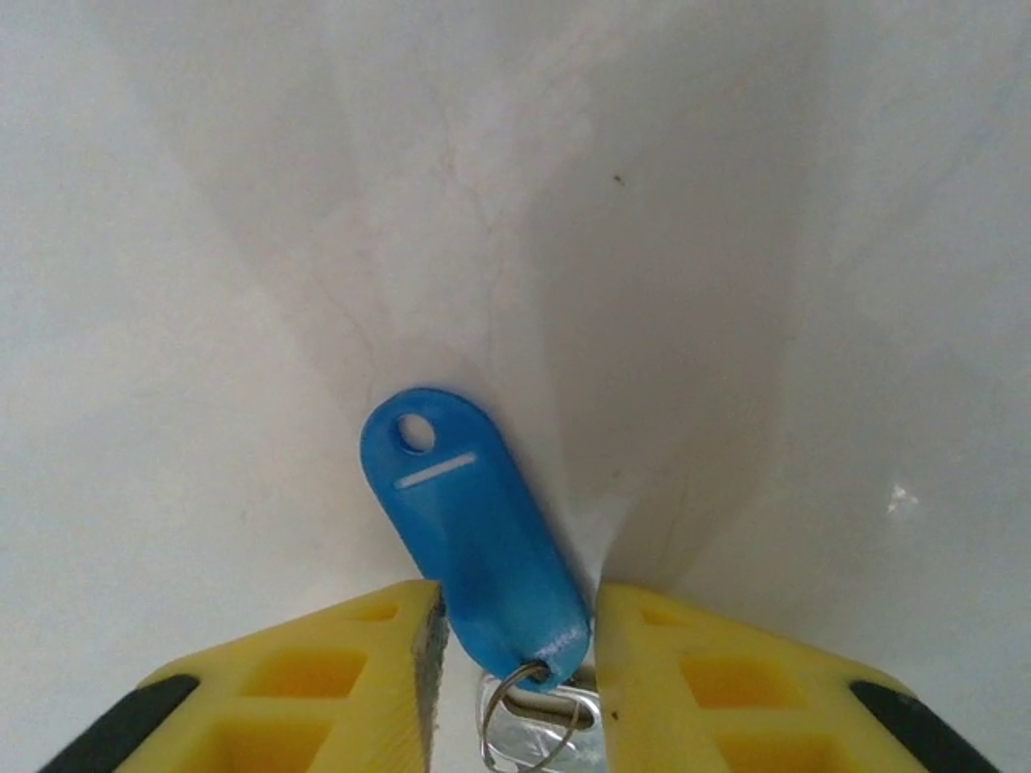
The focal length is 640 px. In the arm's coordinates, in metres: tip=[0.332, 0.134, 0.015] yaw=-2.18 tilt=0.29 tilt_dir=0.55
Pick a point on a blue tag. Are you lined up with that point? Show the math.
Blue tag: pixel (453, 491)
Where the gripper would land: (521, 612)
Offset right in the picture ≈ -0.009 m
Offset up in the picture ≈ 0.020 m
Picture right, in the arm's axes = (cos(yaw), sin(yaw)) = (cos(-2.18), sin(-2.18)) = (-0.572, -0.820)
Picture up, in the arm's axes = (-sin(yaw), cos(yaw)) = (0.820, -0.572)
Move = offset right × picture right + offset up × picture up = -0.009 × (-0.572, -0.820) + 0.020 × (0.820, -0.572) = (0.022, -0.004) m
New position = tip + move = (0.332, 0.134) + (0.022, -0.004) = (0.354, 0.130) m
Length of the move = √(0.022² + (-0.004)²) = 0.022 m
Lined up (within 0.02 m)? 0.022 ≥ 0.02, so no
